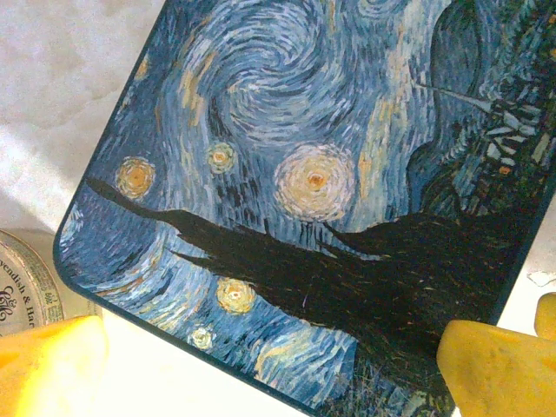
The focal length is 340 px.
What 3D move, in the hand's own frame, puts the fingertips on the blue tin at column 305, row 175? Give it in cm.
=> right 0.9, up 3.6, forward 3.1
distance left right from fingers to the round tin at column 17, row 287? Give it in cm.
=> left 11.1
So how far away from us is the round tin at column 17, row 287 in this picture? Give it in cm.
=> 14.6
